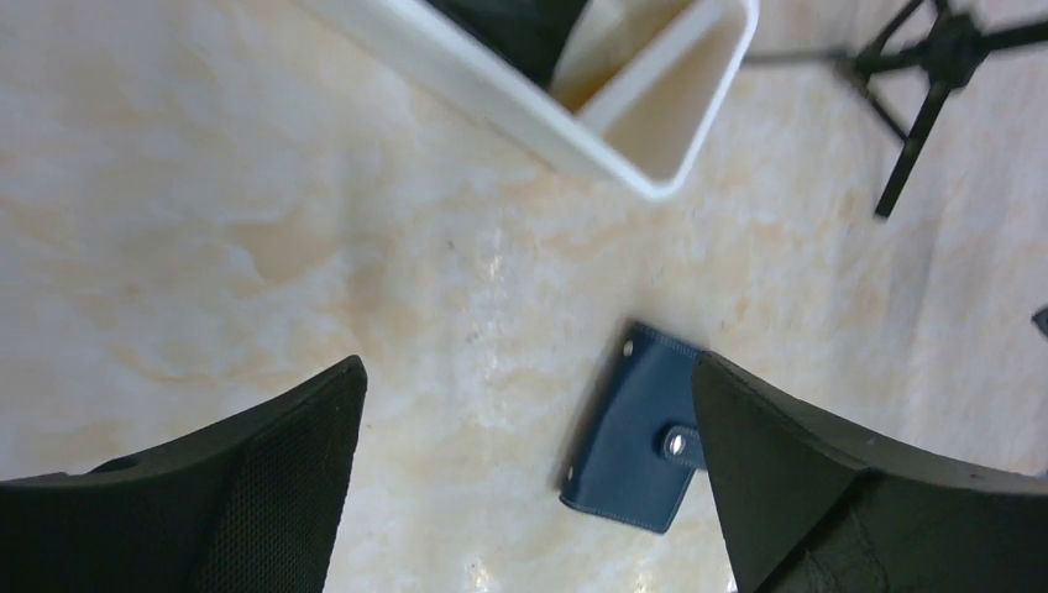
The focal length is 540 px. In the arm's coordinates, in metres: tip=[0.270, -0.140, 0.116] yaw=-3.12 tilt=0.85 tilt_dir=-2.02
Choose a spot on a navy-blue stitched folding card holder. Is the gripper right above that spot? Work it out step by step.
Navy-blue stitched folding card holder: at (638, 457)
Going straight down, the gripper lands at: (428, 311)
Offset right in the image ≈ 0.108 m
Offset up in the image ≈ -0.086 m
Image right, in the arm's axes = (cos(yaw), sin(yaw)) = (cos(-3.12), sin(-3.12)) = (-1.000, -0.022)
Image up, in the arm's axes = (-sin(yaw), cos(yaw)) = (0.022, -1.000)
Move = offset right × image right + offset up × image up = 0.108 × (-1.000, -0.022) + (-0.086) × (0.022, -1.000) = (-0.110, 0.084) m
Target = tip + move = (0.270, -0.140) + (-0.110, 0.084) = (0.160, -0.056) m
Distance to move = √((-0.110)² + 0.084²) = 0.138 m
Lined up (within 0.02 m)? 0.138 ≥ 0.02, so no
